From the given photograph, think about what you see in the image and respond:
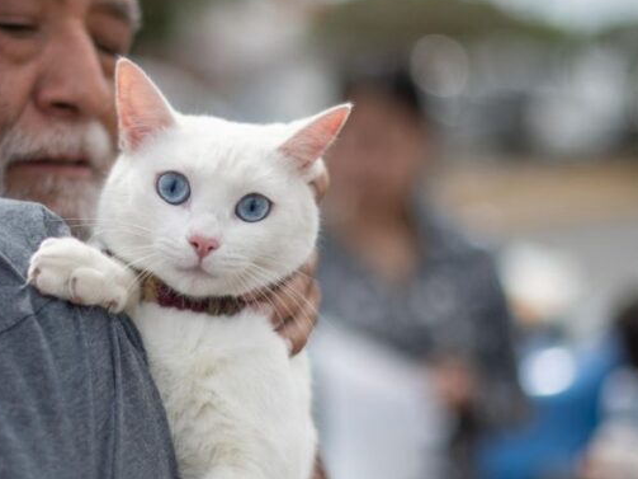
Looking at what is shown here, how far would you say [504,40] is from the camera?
34.8 m

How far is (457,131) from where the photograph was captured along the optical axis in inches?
1032

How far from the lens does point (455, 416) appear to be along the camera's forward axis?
3.61 meters

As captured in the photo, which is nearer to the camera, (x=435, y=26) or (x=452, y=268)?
(x=452, y=268)

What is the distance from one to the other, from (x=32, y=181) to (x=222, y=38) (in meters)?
31.6

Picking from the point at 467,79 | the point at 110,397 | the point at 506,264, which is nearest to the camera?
the point at 110,397

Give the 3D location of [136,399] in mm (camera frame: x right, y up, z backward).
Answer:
(-215, -189, -1332)

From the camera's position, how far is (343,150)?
13.2ft

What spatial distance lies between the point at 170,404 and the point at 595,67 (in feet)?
19.0

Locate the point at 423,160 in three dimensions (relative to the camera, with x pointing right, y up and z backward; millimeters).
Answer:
(369, 282, -4133)

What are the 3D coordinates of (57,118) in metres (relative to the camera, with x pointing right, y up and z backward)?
(-0.42, 0.19, -1.80)

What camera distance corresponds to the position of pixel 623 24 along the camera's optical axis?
5.62 metres

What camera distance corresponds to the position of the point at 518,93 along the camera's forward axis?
88.1 feet

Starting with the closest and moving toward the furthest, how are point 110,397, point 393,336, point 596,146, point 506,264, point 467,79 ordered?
point 110,397 < point 393,336 < point 506,264 < point 596,146 < point 467,79

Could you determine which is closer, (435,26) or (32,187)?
(32,187)

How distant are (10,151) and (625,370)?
262 centimetres

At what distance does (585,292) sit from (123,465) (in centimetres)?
1098

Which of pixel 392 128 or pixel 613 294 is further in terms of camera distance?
pixel 613 294

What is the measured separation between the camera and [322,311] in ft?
12.3

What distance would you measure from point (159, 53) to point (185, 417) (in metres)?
30.4

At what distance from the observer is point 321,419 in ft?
11.6

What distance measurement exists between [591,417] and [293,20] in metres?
34.0

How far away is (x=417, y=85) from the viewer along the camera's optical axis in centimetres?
414
